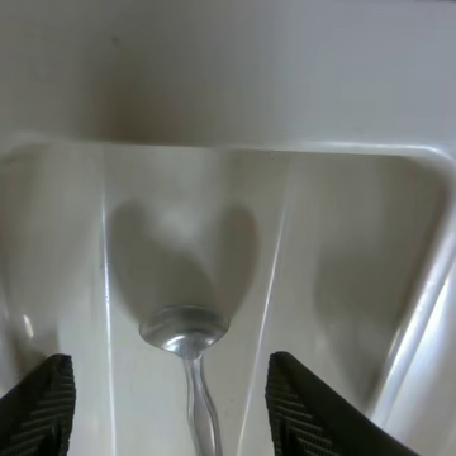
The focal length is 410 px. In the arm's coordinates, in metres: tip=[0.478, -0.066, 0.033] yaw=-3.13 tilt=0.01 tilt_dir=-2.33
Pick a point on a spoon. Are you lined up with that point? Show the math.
Spoon: at (181, 328)
Going straight down, the gripper lands at: (170, 283)
Gap right in the image ~ 0.004 m
Gap up in the image ~ -0.014 m
Image right, in the arm's axes = (cos(yaw), sin(yaw)) = (cos(-3.13), sin(-3.13)) = (-1.000, -0.012)
Image up, in the arm's axes = (-sin(yaw), cos(yaw)) = (0.012, -1.000)
Move = gap right * image right + gap up * image up = 0.004 * (-1.000, -0.012) + (-0.014) * (0.012, -1.000) = (-0.004, 0.014) m
Goal = tip + move = (0.478, -0.066) + (-0.004, 0.014) = (0.474, -0.052) m
Length of the move = sqrt((-0.004)**2 + 0.014**2) = 0.015 m
Lined up (within 0.02 m)? 0.015 < 0.02, so yes
